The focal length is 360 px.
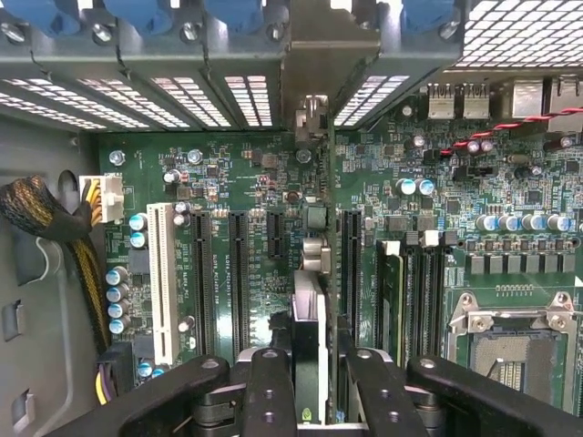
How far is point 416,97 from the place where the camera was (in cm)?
18.3

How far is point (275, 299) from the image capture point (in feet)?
0.658

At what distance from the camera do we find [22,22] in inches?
3.17

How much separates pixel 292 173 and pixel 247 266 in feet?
0.186

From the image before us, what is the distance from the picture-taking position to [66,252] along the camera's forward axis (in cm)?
17.3

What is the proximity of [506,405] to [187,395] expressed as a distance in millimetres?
76

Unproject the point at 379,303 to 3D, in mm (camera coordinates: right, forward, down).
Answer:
(49, 199, 45)

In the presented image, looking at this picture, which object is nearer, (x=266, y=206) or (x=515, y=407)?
(x=515, y=407)

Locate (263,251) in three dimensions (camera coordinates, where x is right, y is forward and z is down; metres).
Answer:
(-0.015, 0.199, 0.016)

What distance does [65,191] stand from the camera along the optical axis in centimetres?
17.5

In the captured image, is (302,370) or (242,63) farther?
(302,370)

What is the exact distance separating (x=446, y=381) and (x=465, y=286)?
124 mm

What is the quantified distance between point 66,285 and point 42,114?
82 millimetres

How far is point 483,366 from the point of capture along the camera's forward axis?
0.675 ft

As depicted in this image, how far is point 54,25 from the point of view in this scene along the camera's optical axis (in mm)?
77

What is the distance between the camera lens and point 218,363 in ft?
0.333

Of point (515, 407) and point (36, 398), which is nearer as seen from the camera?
point (515, 407)
